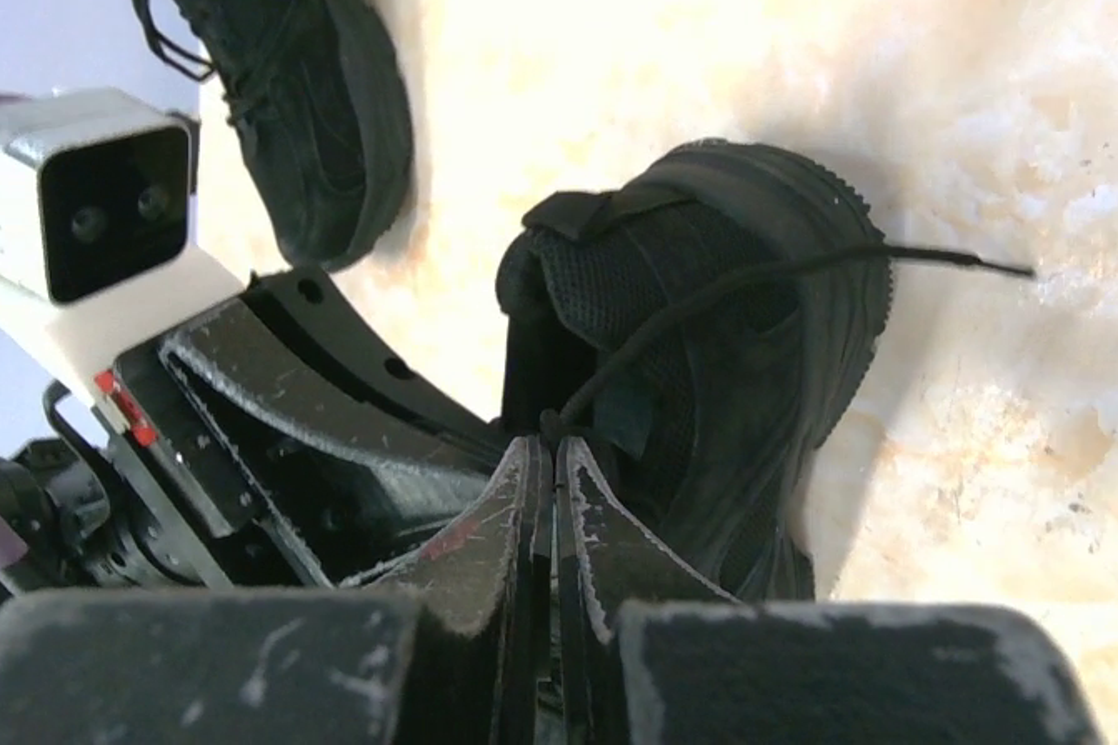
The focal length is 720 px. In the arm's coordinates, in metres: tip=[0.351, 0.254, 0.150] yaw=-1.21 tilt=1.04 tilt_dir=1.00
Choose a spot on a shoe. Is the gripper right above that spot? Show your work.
Shoe: pixel (279, 15)
Spot straight below the gripper: (650, 425)
Gap right in the image ≈ -0.269 m
Gap up in the image ≈ 0.165 m
Image right, in the arm's axes = (cos(yaw), sin(yaw)) = (cos(-1.21), sin(-1.21)) = (0.353, -0.936)
Image up, in the arm's axes = (-sin(yaw), cos(yaw)) = (0.936, 0.353)
Move = gap right * image right + gap up * image up = -0.269 * (0.353, -0.936) + 0.165 * (0.936, 0.353) = (0.059, 0.310) m
Goal = tip + move = (0.351, 0.254) + (0.059, 0.310) = (0.410, 0.564) m
Distance to move = sqrt(0.059^2 + 0.310^2) = 0.316 m
Lined up (within 0.02 m)? 0.316 >= 0.02, so no
